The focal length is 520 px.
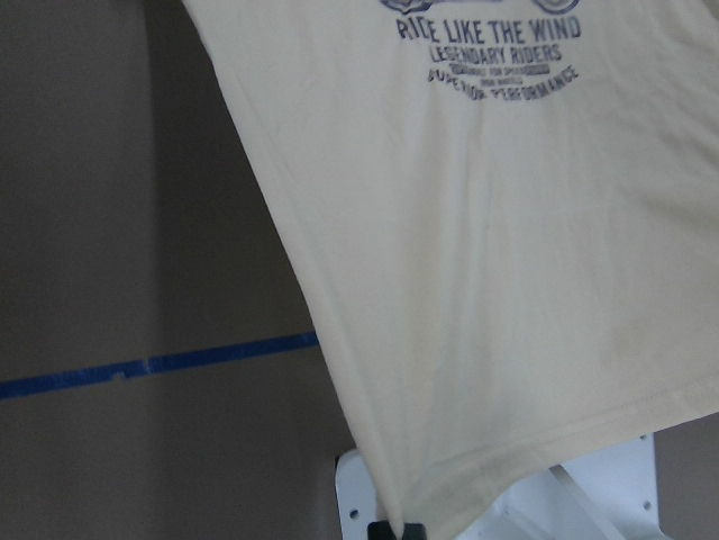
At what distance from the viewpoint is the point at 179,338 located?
321mm

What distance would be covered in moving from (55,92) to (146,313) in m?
0.137

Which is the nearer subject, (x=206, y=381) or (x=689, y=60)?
(x=206, y=381)

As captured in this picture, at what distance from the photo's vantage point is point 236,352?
33.0 cm

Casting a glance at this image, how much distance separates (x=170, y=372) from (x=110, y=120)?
15.4 cm

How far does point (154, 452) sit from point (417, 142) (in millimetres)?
244

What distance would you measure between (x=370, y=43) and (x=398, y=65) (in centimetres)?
2.2

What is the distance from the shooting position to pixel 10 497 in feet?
0.972

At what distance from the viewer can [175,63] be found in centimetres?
31.7

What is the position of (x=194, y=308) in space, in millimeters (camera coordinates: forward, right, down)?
(324, -102, 22)

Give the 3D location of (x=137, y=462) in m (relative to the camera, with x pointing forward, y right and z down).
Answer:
(0.315, -0.134, 0.114)

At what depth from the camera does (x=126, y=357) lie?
0.313 m

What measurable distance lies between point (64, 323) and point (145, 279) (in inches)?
2.00

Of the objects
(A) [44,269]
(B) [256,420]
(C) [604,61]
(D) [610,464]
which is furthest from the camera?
(D) [610,464]

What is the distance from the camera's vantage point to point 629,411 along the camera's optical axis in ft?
1.042

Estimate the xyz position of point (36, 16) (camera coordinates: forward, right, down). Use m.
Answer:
(0.295, -0.184, -0.146)

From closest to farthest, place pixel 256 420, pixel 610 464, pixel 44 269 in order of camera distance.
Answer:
pixel 44 269 → pixel 256 420 → pixel 610 464

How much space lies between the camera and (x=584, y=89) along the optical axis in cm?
35.8

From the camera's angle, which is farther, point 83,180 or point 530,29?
point 530,29

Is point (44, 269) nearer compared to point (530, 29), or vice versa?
point (44, 269)

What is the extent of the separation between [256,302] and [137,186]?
0.100m

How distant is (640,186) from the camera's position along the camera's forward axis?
0.363 metres

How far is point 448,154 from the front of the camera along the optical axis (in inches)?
12.13
